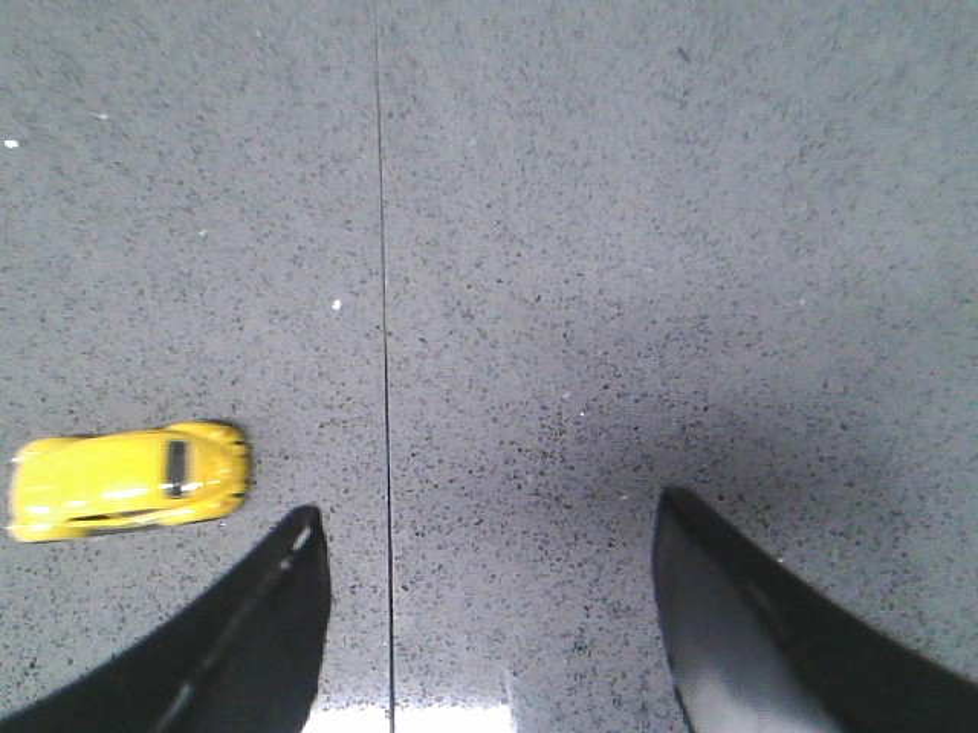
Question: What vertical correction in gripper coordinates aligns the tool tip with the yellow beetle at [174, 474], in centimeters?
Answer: You'd move 9.9 cm down.

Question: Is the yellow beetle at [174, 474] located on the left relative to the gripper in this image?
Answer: yes

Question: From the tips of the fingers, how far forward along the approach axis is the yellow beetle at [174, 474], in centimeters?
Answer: The yellow beetle at [174, 474]: 19.6 cm.

